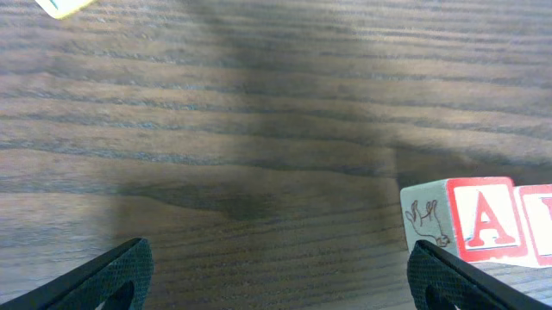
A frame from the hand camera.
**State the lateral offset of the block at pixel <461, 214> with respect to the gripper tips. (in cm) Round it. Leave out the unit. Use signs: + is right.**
+7

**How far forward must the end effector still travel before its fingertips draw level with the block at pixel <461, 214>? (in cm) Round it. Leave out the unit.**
1

